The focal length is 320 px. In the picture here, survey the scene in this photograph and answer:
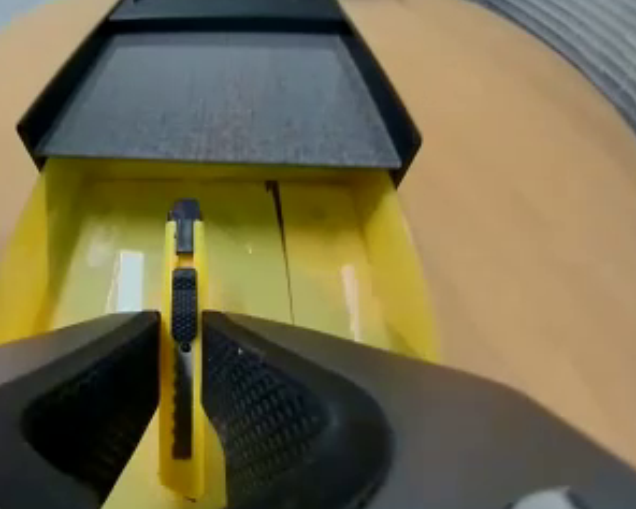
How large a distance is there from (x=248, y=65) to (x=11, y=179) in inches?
8.13

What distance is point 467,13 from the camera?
0.492 meters

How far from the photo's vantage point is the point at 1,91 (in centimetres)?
20.4

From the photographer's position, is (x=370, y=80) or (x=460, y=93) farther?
(x=460, y=93)

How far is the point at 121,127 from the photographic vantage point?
140 millimetres

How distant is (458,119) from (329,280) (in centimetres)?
22.4

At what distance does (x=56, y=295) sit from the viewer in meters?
0.148

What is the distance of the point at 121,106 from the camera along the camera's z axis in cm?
14.6

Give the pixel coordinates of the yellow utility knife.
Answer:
[179,314]

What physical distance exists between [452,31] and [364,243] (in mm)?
425

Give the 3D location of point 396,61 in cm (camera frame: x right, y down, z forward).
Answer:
(10.6, -21.2, 35.1)

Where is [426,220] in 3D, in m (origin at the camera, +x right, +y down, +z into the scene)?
(0.076, -0.021, 0.242)

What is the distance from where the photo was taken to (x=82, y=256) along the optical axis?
160mm

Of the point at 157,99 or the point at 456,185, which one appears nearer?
the point at 157,99

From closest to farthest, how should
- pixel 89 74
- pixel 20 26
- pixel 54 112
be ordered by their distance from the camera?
pixel 54 112
pixel 89 74
pixel 20 26

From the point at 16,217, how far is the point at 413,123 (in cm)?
25.6

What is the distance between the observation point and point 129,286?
0.163 metres

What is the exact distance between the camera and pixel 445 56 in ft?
1.246
